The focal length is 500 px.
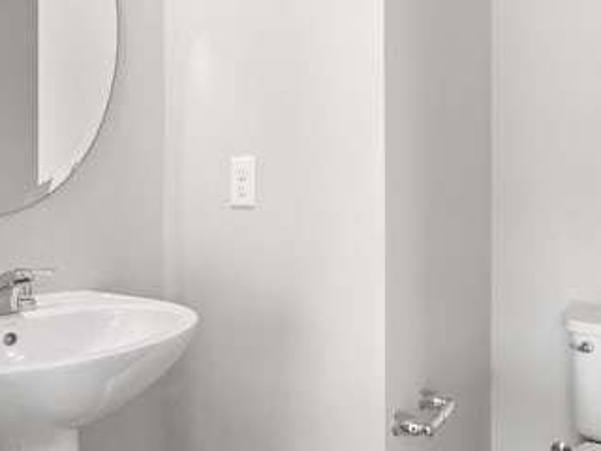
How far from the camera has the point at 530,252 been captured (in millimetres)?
1691

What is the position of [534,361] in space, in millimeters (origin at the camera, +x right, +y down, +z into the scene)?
(807, 467, 1685)

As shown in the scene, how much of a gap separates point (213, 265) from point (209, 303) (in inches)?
3.8

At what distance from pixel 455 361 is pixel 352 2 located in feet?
3.23

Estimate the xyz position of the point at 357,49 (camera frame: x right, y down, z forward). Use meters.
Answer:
(0.12, -0.36, 1.00)

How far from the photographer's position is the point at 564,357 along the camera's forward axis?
162cm

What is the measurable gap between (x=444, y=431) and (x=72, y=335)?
0.95 metres

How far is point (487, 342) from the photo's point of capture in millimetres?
1728

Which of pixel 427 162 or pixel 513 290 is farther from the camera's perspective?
pixel 513 290

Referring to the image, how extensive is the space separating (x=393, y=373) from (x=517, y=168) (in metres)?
1.03

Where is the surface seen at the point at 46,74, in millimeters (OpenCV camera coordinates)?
(-557, -334, 1133)

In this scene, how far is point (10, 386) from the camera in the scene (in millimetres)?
638

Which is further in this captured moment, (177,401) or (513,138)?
(513,138)

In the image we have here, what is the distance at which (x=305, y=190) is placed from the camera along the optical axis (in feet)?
3.60

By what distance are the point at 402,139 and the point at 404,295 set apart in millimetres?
335

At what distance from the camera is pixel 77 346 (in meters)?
0.98

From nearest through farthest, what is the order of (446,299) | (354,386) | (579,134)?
(354,386) → (446,299) → (579,134)

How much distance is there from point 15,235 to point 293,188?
1.92 feet

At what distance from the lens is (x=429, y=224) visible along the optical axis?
47.5 inches

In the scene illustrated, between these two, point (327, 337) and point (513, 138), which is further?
point (513, 138)

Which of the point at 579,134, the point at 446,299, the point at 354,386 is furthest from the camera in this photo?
the point at 579,134

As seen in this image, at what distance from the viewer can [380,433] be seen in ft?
3.27

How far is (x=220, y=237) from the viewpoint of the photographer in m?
1.26
